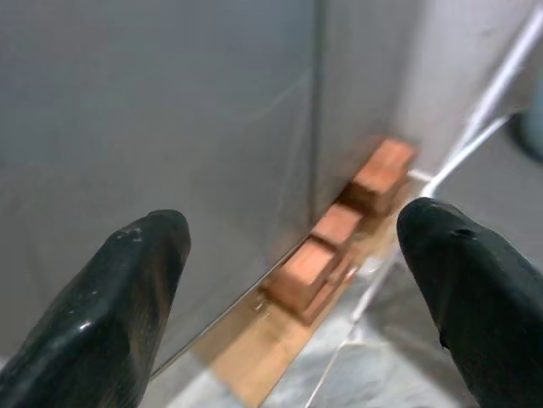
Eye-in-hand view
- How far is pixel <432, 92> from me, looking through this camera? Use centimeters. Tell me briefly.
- Relative to the camera, pixel <432, 92> sits at a depth of 82.8 centimeters.
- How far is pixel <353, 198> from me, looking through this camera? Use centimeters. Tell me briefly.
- Relative to the camera, pixel <353, 198> sits at a depth of 86.9 centimeters.
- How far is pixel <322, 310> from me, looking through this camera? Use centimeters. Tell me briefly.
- Relative to the camera, pixel <322, 310> sits at a depth of 79.5 centimeters.
